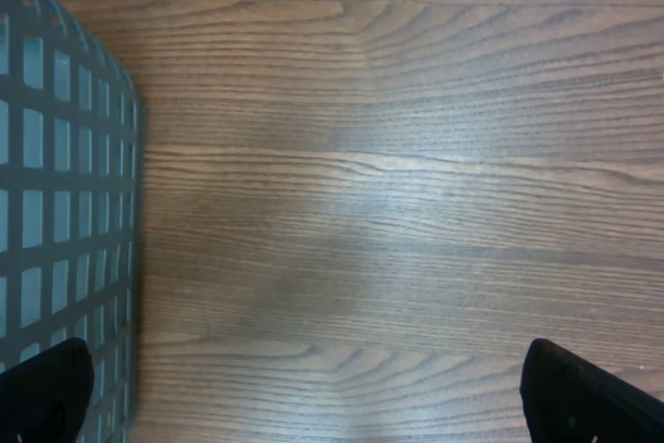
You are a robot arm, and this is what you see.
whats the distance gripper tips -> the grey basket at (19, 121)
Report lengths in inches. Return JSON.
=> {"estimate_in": 7.2}
